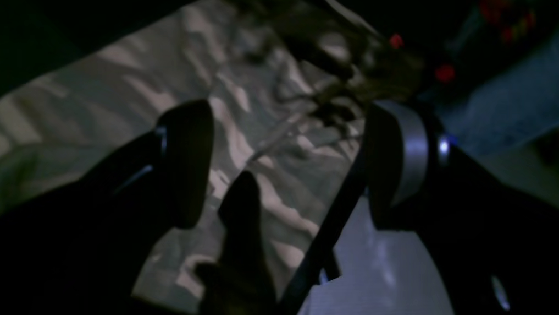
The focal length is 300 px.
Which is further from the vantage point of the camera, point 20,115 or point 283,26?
point 283,26

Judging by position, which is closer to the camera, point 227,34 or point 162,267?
point 162,267

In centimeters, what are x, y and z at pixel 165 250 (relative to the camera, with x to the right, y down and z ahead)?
(-6.7, 5.5, 18.3)

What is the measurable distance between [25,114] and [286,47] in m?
0.19

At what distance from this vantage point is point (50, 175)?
0.17 m

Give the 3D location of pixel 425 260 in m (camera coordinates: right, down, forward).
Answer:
(0.121, 0.085, 0.245)

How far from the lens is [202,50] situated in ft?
0.78

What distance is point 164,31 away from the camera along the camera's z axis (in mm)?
229

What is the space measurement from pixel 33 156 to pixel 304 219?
0.561ft

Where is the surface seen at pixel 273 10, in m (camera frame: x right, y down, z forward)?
(-0.005, -0.140, 0.278)

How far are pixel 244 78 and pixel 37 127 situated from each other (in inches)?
5.44

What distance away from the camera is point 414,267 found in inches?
9.42

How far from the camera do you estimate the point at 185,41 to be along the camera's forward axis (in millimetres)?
234

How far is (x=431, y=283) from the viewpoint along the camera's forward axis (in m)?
0.24

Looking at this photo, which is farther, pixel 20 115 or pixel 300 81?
pixel 300 81

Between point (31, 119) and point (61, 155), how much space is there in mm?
28

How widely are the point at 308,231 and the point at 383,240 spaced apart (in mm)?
66

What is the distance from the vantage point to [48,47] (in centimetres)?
20.1

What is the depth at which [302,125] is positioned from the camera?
248 mm

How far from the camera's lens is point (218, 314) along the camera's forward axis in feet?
0.60

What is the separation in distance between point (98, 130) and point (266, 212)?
120 millimetres
